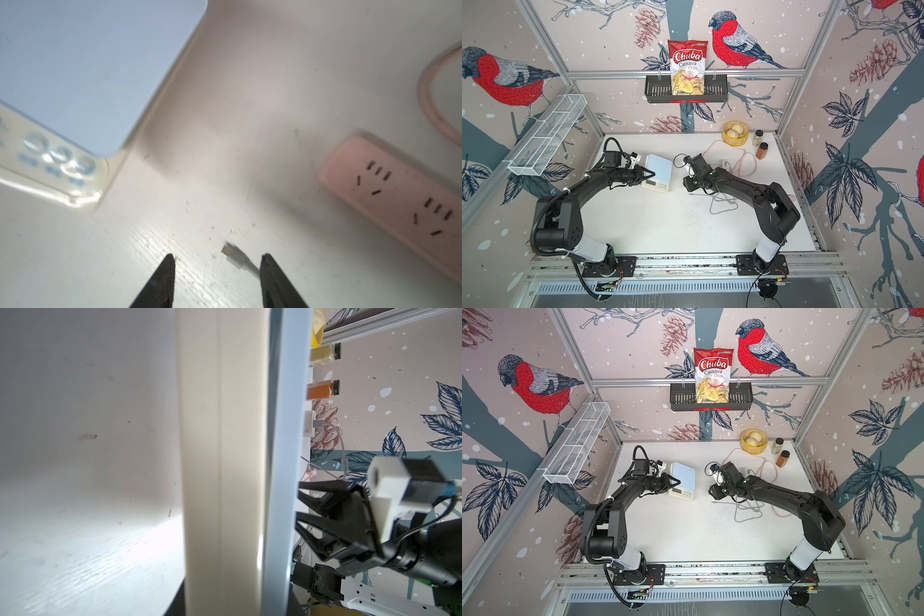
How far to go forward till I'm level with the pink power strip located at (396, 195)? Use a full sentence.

The pink power strip located at (396, 195) lies ahead of the gripper tips, along the gripper axis, by 0.050 m.

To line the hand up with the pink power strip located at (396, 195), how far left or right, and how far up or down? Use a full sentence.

Relative to where the gripper currently aims, the pink power strip located at (396, 195) lies 0.133 m to the right and 0.004 m up.

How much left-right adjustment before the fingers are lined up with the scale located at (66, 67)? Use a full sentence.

The arm's lateral step to align the jaws with the scale located at (66, 67) is 0.095 m to the left.

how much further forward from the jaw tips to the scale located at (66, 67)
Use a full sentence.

In the gripper's forward direction, the gap from the tips to the scale located at (66, 67) measures 0.063 m.

